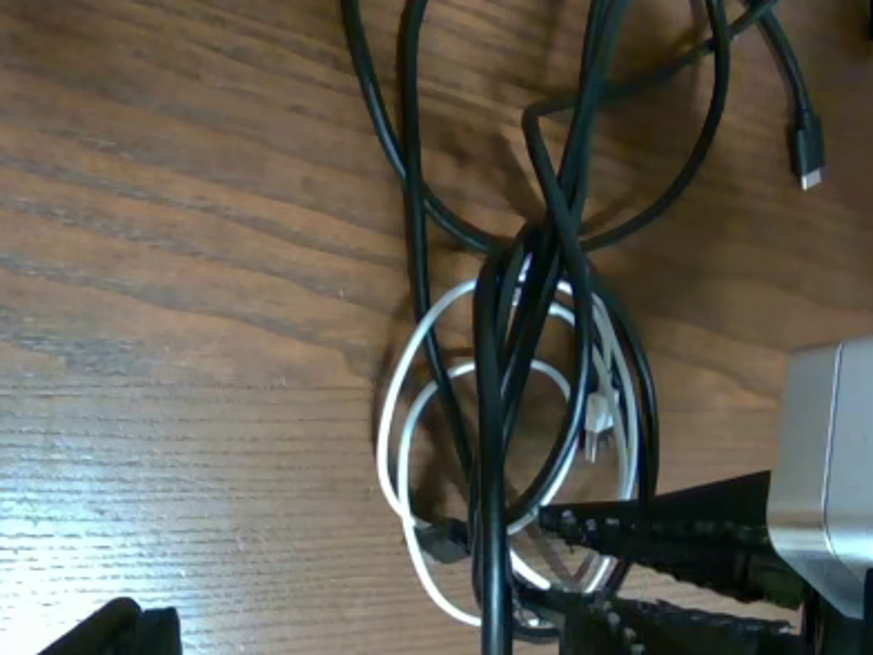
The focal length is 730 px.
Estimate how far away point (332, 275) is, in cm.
21.5
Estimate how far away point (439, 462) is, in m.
0.248
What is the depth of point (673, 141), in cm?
25.5
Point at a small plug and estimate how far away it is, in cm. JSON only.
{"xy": [805, 150], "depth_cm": 27.8}
